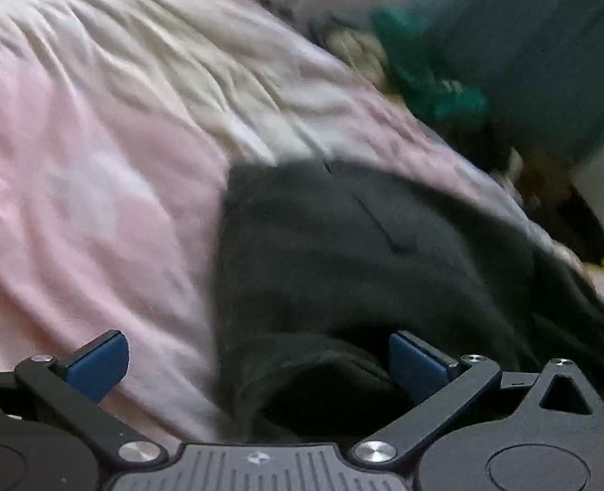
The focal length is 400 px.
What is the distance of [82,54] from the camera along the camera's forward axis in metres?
0.25

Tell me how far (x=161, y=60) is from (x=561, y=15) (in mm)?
1912

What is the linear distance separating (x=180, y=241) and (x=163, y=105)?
0.12 m

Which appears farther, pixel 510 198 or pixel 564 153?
pixel 564 153

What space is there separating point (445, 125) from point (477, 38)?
0.56m

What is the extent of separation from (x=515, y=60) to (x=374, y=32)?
711 mm

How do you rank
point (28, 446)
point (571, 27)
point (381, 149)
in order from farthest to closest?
point (571, 27) > point (381, 149) > point (28, 446)

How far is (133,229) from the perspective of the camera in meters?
0.19

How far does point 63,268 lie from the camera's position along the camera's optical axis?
6.03 inches

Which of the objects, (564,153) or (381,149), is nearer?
(381,149)

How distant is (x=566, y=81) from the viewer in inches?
61.40

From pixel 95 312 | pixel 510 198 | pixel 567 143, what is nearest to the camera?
pixel 95 312

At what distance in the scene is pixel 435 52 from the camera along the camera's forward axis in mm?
1511

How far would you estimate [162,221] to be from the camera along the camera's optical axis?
21.0cm

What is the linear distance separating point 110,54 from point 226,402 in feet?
0.90

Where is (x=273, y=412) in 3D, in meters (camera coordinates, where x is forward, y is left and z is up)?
(0.137, 0.010, -0.060)

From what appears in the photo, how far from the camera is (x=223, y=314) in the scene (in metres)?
0.20

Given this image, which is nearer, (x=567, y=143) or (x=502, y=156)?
(x=502, y=156)

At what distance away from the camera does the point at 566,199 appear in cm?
162.9

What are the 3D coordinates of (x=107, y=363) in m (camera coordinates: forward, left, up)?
(0.110, 0.059, -0.037)

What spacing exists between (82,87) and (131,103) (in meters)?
0.04

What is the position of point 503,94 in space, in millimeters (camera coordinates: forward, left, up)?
(1641, -968, 702)

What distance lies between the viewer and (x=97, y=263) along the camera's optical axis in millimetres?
168
